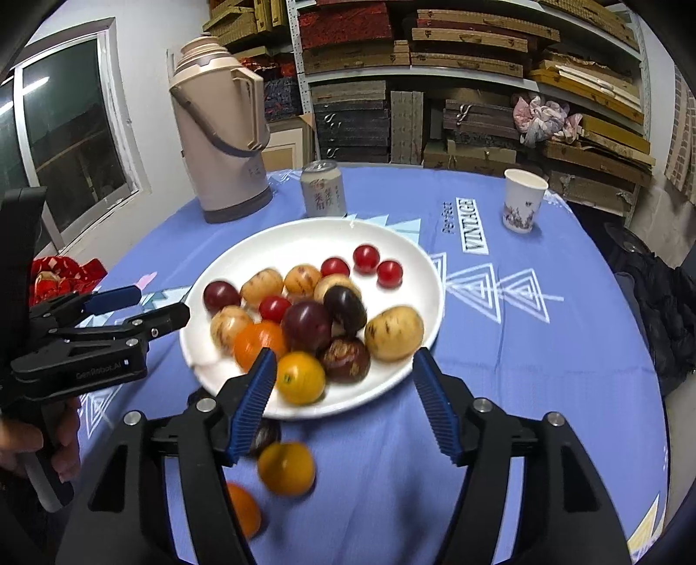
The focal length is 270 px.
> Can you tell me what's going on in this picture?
Black gripper fingers with blue pads reach toward a white dish of assorted fruits and vegetables on a table, with a thermos, a can, a paper cup and loaded shelves behind it.
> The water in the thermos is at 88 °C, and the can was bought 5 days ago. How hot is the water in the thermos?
The water in the thermos is at 88 °C.
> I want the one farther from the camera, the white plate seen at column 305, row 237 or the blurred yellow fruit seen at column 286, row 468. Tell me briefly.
Farther: the white plate
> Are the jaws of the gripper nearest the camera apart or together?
The gripper is open, with its jaws apart.
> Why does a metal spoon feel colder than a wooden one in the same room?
Metal conducts heat away from your hand faster than wood does.
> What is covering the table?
A blue patterned tablecloth
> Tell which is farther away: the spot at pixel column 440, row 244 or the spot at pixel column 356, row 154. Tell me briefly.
the spot at pixel column 356, row 154
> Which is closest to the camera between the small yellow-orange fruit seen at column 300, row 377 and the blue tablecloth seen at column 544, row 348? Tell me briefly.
the small yellow-orange fruit
